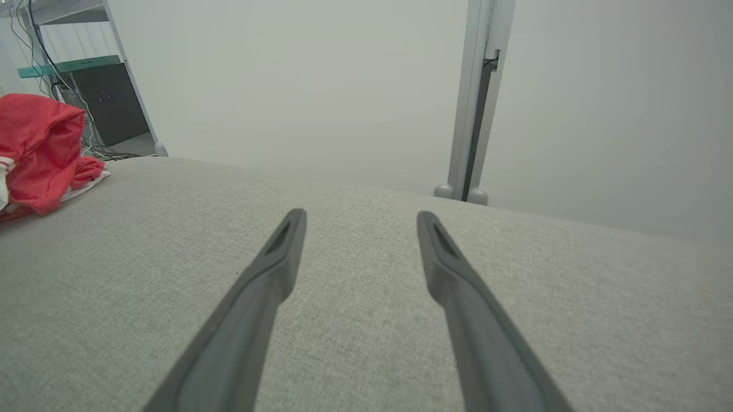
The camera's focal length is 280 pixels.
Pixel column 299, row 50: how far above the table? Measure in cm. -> It's 15 cm up.
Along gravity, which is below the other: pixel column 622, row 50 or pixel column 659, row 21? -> Pixel column 622, row 50 is lower.
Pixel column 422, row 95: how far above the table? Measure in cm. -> Its height is 7 cm.
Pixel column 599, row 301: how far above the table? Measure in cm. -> It's 0 cm up.
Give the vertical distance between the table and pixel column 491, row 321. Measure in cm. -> Its height is 9 cm.
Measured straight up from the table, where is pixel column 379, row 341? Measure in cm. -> It's 0 cm up.
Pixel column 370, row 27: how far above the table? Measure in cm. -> Its height is 18 cm.
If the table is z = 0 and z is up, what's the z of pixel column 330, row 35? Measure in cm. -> Its height is 17 cm.
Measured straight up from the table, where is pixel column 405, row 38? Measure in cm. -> Its height is 16 cm.
